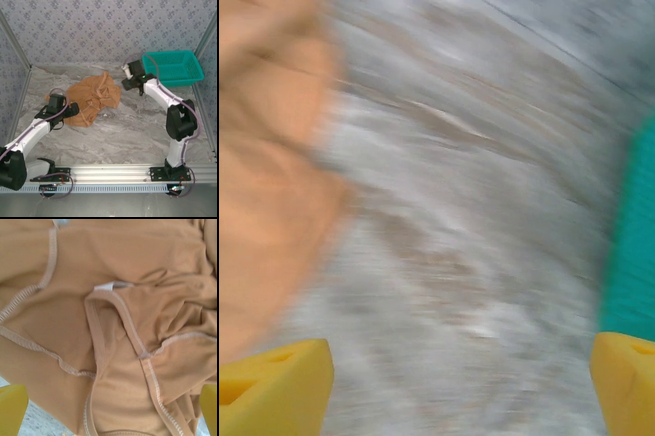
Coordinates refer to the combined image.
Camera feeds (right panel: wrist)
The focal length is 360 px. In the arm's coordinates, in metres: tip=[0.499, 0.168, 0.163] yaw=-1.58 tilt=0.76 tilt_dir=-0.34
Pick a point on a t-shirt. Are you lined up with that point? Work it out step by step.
T-shirt: pixel (229, 182)
Where the gripper would land if lowered straight down: (396, 333)
Offset right in the image ≈ -0.106 m
Offset up in the image ≈ 0.092 m
Image right, in the arm's axes = (cos(yaw), sin(yaw)) = (cos(-1.58), sin(-1.58)) = (-0.009, -1.000)
Image up, in the arm's axes = (-sin(yaw), cos(yaw)) = (1.000, -0.009)
Move = offset right × image right + offset up × image up = -0.106 × (-0.009, -1.000) + 0.092 × (1.000, -0.009) = (0.093, 0.105) m
Target = tip + move = (0.499, 0.168) + (0.093, 0.105) = (0.592, 0.273) m
Length of the move = √(0.093² + 0.105²) = 0.140 m
Lined up (within 0.02 m)? 0.140 ≥ 0.02, so no
